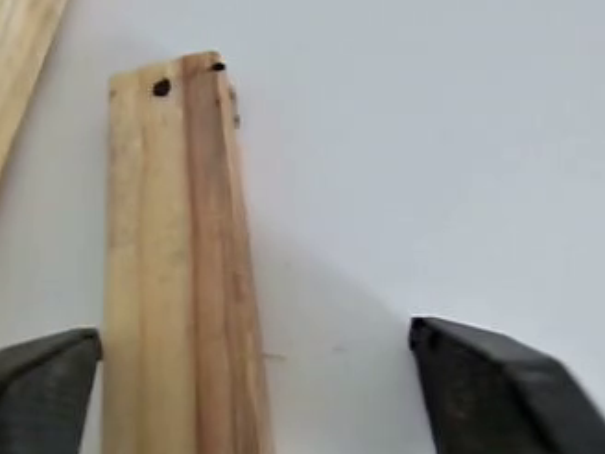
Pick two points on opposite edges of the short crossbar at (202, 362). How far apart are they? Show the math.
True span ≈ 2.8 cm
Endpoints: (104, 362), (262, 362)
Apparent span = 262 - 104 = 158 px
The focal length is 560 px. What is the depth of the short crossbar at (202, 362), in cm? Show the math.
Depth = focal length × true span / apparent span = 560 × 2.8 / 158 = 9.9 cm
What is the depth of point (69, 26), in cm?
15.3
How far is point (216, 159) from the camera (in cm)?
11.1
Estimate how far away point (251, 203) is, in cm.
11.9
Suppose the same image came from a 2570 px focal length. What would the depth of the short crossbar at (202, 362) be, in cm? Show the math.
Depth = focal length × true span / apparent span = 2570 × 2.8 / 158 = 45.5 cm
